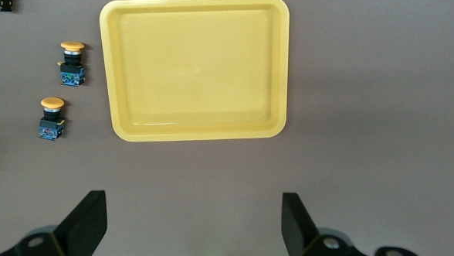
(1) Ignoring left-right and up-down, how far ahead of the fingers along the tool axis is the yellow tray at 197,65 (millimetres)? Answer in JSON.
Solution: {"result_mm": 414}
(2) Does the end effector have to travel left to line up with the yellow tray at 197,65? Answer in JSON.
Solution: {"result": true}
